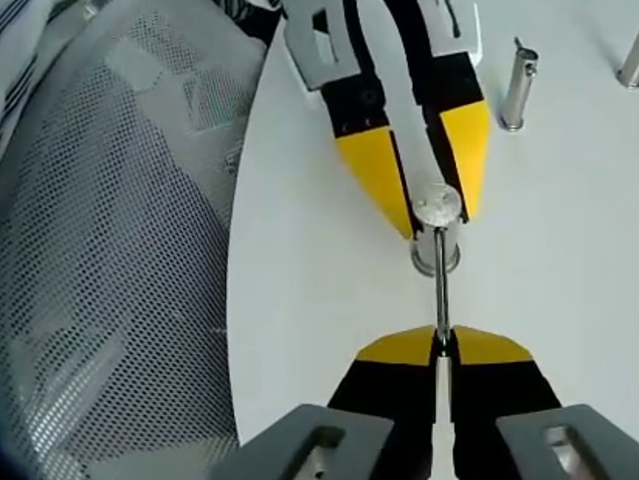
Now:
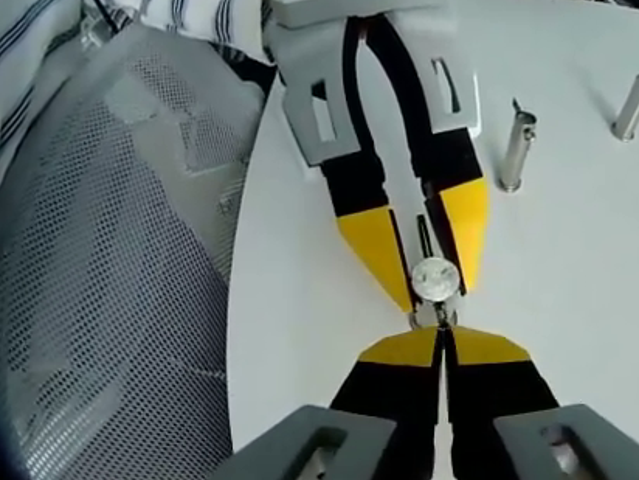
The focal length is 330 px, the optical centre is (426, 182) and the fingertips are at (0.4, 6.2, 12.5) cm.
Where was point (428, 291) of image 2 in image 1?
[429, 215]
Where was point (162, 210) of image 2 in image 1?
[164, 159]
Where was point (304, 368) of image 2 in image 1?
[308, 315]
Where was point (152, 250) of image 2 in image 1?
[155, 200]
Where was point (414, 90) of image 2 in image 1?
[415, 18]
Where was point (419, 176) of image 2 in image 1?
[420, 103]
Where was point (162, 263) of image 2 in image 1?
[164, 211]
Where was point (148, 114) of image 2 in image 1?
[151, 79]
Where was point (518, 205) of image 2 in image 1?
[520, 141]
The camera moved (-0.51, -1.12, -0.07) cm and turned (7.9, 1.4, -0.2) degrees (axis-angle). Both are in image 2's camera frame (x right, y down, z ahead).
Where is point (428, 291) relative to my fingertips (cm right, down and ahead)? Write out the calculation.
Same point in image 1: (429, 215)
Lens distortion: too large to triangulate
Estimated depth: about 12.1 cm
Right of the camera = (x - centre x) * depth / focal length = (428 - 426) * 12.1 / 330 = 0.1 cm
Down from the camera = (y - centre y) * depth / focal length = (291 - 182) * 12.1 / 330 = 4.0 cm
Offset = (right, down, depth) - fingertips = (0.1, 4.0, 12.1) - (0.4, 6.2, 12.5) = (-0.3, -2.2, -0.4) cm
Is that point where the fingertips would close? no
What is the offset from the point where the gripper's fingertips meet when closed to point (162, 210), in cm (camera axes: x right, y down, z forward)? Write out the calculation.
Same point in image 1: (164, 159)
Lens distortion: too large to triangulate
Estimated depth: about 18.7 cm
Right of the camera: about -19.8 cm
Down from the camera: about 2.1 cm
Offset = (right, down, depth) - fingertips = (-19.8, 2.1, 18.7) - (0.4, 6.2, 12.5) = (-20.2, -4.1, 6.2) cm
Is that point where the fingertips would close? no
